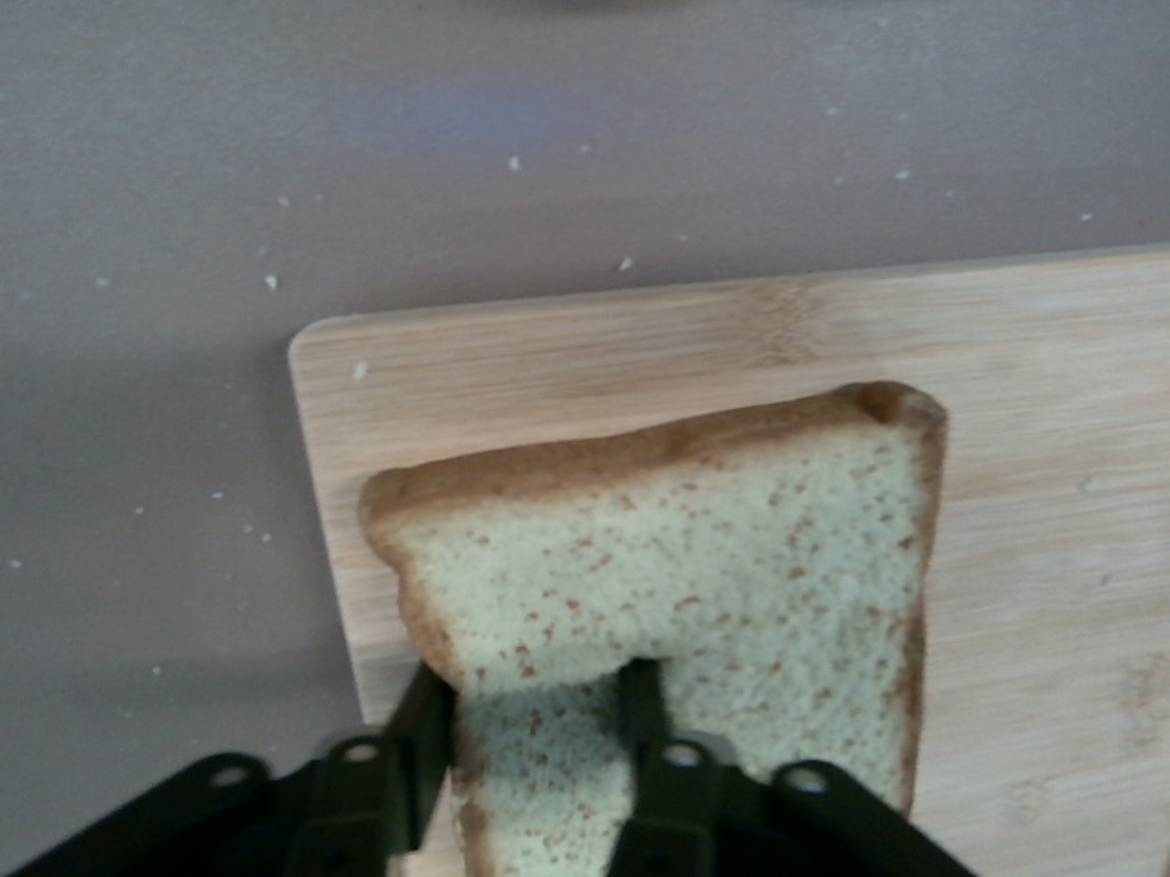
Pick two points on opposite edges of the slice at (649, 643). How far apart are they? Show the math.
Real span ≈ 10.0 cm
Edges: (448, 680), (921, 594)
Span in the image = √((921 - 448)² + (680 - 594)²) = 481 px
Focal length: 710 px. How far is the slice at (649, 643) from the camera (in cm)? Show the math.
Depth = focal length · real span / span in the image = 710 · 10.0 / 481 = 14.8 cm
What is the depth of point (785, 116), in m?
0.150
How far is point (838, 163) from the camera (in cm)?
15.5
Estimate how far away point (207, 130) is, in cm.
13.3
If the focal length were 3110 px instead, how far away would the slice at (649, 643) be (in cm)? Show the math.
Depth = focal length · real span / span in the image = 3110 · 10.0 / 481 = 64.7 cm
